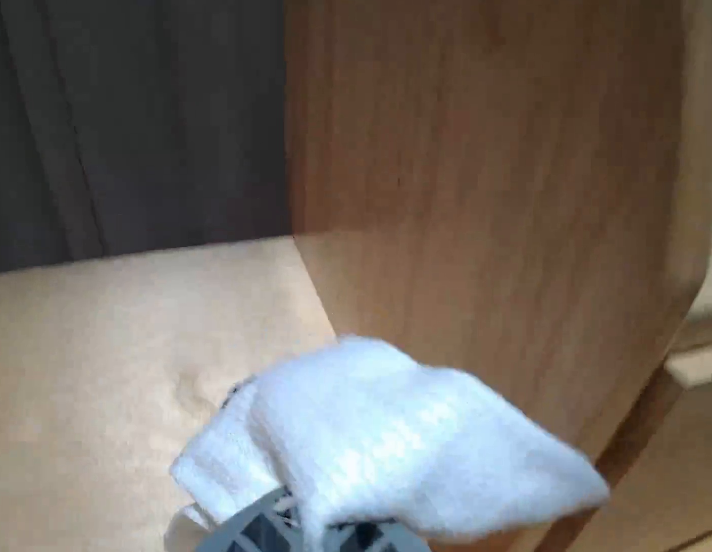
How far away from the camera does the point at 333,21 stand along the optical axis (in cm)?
26.2

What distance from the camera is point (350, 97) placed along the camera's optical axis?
25.4 centimetres

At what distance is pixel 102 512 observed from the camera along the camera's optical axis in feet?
0.698

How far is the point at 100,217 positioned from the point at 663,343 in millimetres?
964

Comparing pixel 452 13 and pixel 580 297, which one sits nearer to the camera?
pixel 580 297

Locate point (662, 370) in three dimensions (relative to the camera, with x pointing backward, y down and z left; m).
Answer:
(-0.109, 0.020, -0.071)

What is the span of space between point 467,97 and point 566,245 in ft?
0.196

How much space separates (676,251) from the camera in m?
0.094

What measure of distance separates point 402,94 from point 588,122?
0.100m

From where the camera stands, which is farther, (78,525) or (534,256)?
(78,525)

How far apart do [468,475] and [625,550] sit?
0.126m

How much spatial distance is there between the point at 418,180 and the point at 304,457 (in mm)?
123

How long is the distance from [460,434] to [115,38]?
2.874 ft

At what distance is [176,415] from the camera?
0.874ft

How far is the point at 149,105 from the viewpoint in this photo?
0.832 meters

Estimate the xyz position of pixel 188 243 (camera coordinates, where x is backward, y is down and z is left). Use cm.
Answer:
(-97.7, -7.3, 33.4)

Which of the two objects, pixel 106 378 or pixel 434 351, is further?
pixel 106 378

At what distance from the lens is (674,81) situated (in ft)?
0.289

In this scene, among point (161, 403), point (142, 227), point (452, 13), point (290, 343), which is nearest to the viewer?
point (452, 13)

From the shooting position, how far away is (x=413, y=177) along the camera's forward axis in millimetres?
197

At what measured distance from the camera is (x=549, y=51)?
11.9cm

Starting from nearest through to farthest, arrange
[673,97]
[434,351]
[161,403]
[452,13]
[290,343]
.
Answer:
[673,97]
[452,13]
[434,351]
[161,403]
[290,343]

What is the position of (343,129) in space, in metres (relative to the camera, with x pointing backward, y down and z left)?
(-0.269, -0.078, 0.006)
